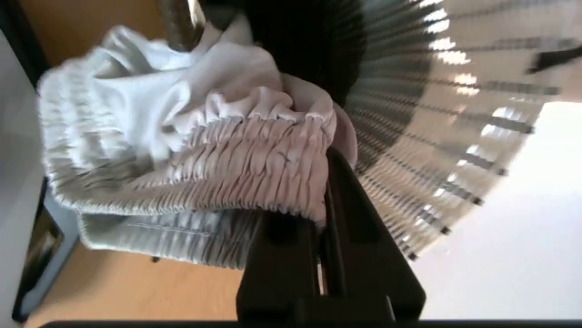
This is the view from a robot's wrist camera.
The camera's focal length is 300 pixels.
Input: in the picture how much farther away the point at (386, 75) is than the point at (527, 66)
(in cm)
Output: 15.1
